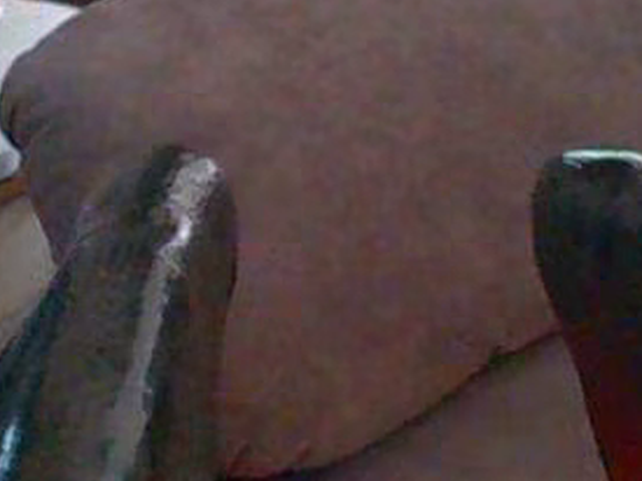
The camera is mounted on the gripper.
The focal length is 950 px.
camera-to-spot at (498,297) distance	449mm.
the spot at (335,178) camera distance	424mm.
lens-to-spot at (388,353) distance	428mm.
deeper object, the spot at (393,59) vs the spot at (131,372)	The spot at (393,59).
measured depth of the spot at (384,66)	452mm.
depth at the spot at (587,59)	487mm.
spatial distance the spot at (393,59) to the spot at (498,297)	124mm.
direct distance the spot at (131,372)–the spot at (384,66)	402mm.
